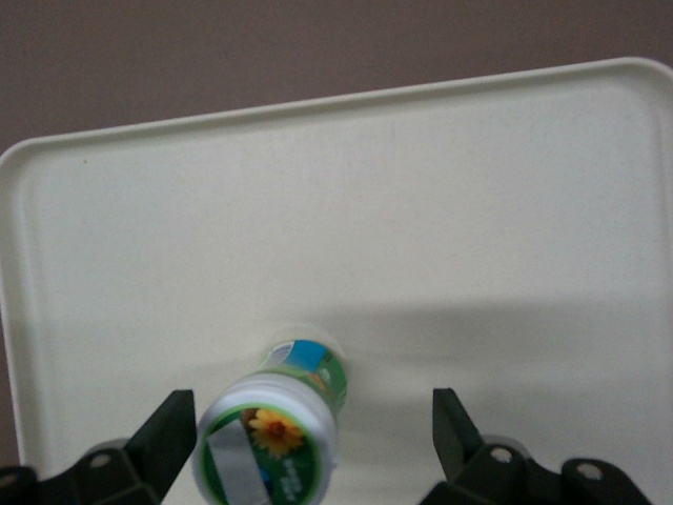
distance from camera to the cream tray near (473, 210)? Reply in plain English.
Answer:
The range from the camera to the cream tray near (473, 210) is 21.9 cm.
depth of the green gum near (276, 431)
Reply in plain English.
Answer:
The camera sees the green gum near (276, 431) at a depth of 14.8 cm.
Which sits in front relative to the camera, the surface at (320, 389) or the surface at (179, 183)? Reply in plain English.
Answer:
Checking the surface at (320, 389) against the surface at (179, 183), the one with less depth is the surface at (320, 389).
Not the pixel distance, the real one: how far is the green gum near (276, 431) from the cream tray near (473, 210)? Reply in plain English.
Answer:
A string stretched from the green gum near (276, 431) to the cream tray near (473, 210) would measure 14.9 cm.
what is distance of the surface at (15, 219) to the camera
Reply in plain English.
Answer:
From where the picture was taken, the surface at (15, 219) is about 24.3 cm away.
